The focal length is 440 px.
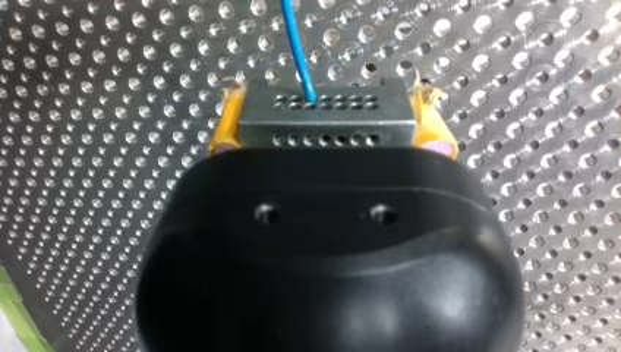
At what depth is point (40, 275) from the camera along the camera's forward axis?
42.8 centimetres

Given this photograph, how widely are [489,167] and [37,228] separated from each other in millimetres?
378

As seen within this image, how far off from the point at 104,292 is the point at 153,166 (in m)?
0.165

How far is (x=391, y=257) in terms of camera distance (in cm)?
6.4

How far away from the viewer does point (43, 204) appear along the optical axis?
0.378m

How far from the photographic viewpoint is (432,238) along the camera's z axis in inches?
2.65

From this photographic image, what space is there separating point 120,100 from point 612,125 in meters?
0.302

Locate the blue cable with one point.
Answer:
[298,44]

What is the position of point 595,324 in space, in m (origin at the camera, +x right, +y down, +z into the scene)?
(0.194, 0.098, 0.298)

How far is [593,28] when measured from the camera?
21.6 centimetres

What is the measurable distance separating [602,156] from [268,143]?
0.727 ft

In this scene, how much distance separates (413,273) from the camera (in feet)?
0.207

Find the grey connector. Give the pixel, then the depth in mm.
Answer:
(322, 121), 103 mm

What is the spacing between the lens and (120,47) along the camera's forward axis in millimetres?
285

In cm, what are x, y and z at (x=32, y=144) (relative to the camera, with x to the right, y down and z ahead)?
(-21.7, -2.8, 34.5)

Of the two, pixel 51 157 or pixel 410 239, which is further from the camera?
pixel 51 157

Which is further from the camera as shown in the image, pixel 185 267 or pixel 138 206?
pixel 138 206

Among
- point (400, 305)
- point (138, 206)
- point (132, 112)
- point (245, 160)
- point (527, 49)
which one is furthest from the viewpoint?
point (138, 206)

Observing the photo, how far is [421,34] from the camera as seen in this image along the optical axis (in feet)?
0.777
